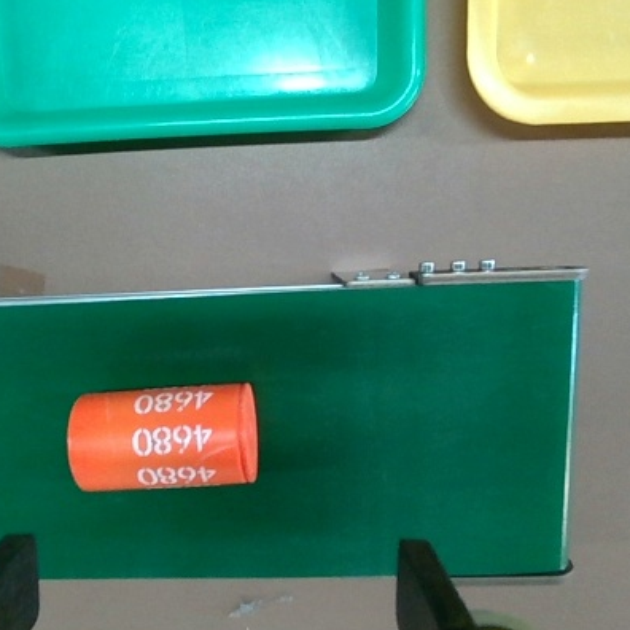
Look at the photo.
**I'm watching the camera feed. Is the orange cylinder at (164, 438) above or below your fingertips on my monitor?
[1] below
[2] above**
[2]

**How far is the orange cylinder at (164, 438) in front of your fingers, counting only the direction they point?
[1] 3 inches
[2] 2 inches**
[1]

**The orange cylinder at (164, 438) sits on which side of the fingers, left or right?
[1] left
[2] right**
[1]

